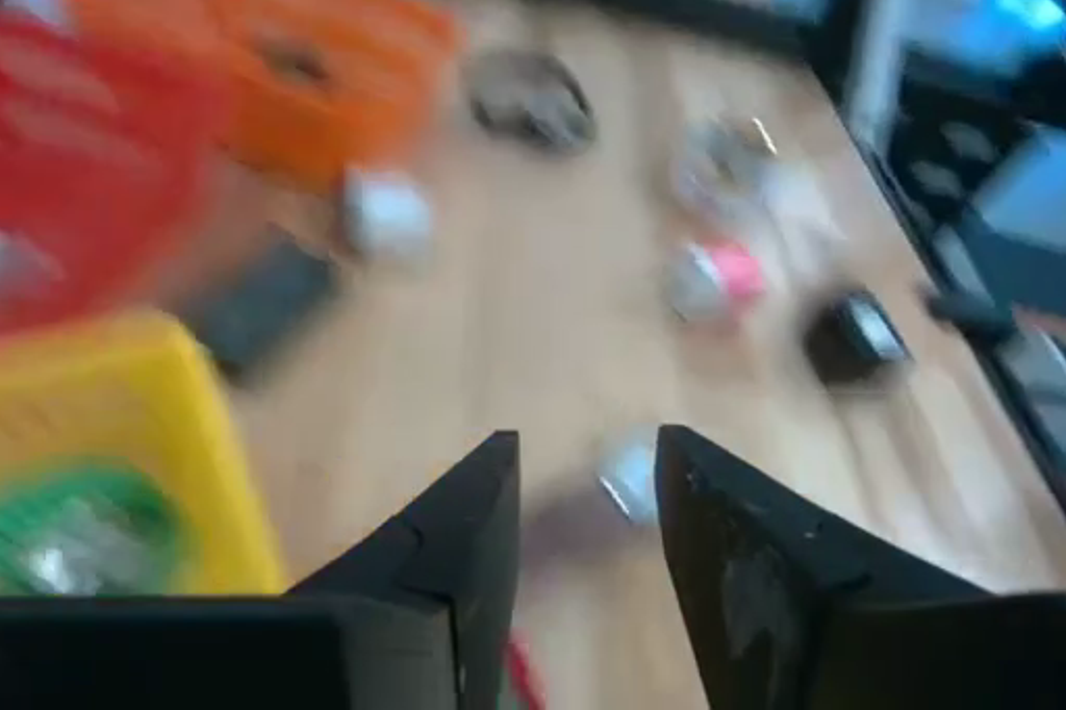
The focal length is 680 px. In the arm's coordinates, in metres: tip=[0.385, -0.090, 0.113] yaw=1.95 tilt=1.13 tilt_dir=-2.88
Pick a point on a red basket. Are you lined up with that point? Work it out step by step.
Red basket: pixel (63, 140)
Spot straight below the gripper: (466, 695)
Error right in the image ≈ -0.194 m
Error up in the image ≈ 0.199 m
Image right, in the arm's axes = (cos(yaw), sin(yaw)) = (cos(1.95), sin(1.95)) = (-0.370, 0.929)
Image up, in the arm's axes = (-sin(yaw), cos(yaw)) = (-0.929, -0.370)
Move = error right × image right + error up × image up = -0.194 × (-0.370, 0.929) + 0.199 × (-0.929, -0.370) = (-0.113, -0.254) m
Target = tip + move = (0.385, -0.090) + (-0.113, -0.254) = (0.272, -0.344) m
Length of the move = √((-0.113)² + (-0.254)²) = 0.278 m
Lined up (within 0.02 m)? 0.278 ≥ 0.02, so no
